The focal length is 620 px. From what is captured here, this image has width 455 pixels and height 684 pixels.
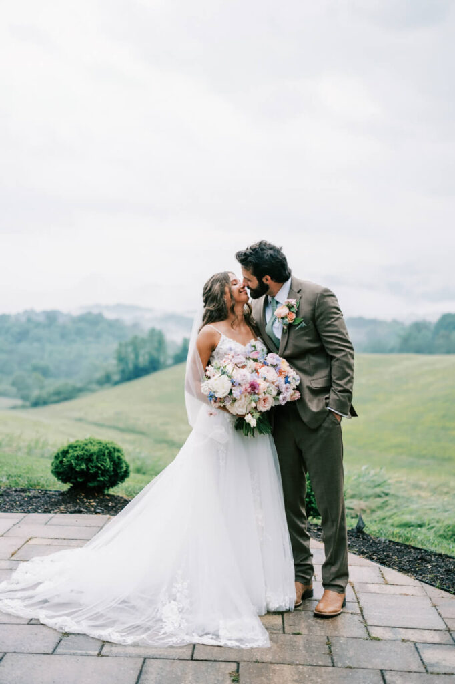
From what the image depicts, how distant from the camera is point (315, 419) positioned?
3678mm

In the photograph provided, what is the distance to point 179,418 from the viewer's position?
48.5ft

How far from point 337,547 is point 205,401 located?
1188 millimetres

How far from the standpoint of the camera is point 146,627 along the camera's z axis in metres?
3.39

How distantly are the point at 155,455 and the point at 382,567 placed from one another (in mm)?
7251

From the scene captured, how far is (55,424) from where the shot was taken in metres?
14.4

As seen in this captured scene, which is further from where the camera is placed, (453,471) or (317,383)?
(453,471)

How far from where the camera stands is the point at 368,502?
770 centimetres

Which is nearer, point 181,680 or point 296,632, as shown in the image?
point 181,680

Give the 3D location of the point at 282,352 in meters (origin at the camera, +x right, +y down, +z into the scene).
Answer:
(0.33, 0.06, 3.78)

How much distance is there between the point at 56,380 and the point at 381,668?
16.9m

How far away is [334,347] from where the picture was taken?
12.0 feet

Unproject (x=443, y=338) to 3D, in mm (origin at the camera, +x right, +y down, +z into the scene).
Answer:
(5565, -94, 16047)

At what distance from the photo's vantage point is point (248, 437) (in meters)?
3.82

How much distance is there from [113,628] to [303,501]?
4.46 feet

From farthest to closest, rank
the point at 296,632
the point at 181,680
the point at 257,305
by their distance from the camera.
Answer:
the point at 257,305 → the point at 296,632 → the point at 181,680

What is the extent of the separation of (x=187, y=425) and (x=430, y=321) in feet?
23.3

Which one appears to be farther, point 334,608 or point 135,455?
point 135,455

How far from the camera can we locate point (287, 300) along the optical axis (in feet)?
12.3

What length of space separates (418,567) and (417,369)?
10.3 m

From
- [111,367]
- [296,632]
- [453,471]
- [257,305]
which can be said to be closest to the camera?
[296,632]

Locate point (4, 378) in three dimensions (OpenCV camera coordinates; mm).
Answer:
(-6670, 1087, 18656)

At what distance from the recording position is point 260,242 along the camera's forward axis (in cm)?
375
